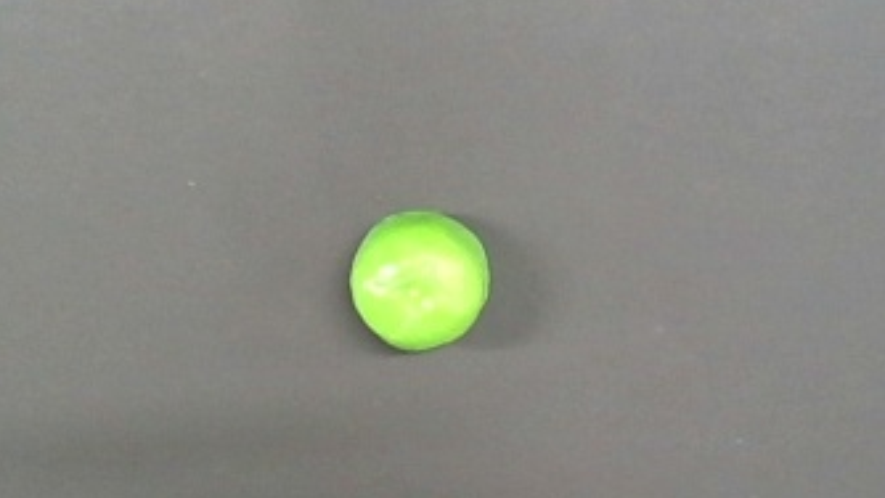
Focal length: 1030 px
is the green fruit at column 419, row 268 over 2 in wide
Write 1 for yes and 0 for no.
1
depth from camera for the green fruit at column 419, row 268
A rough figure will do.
Around 55 cm.
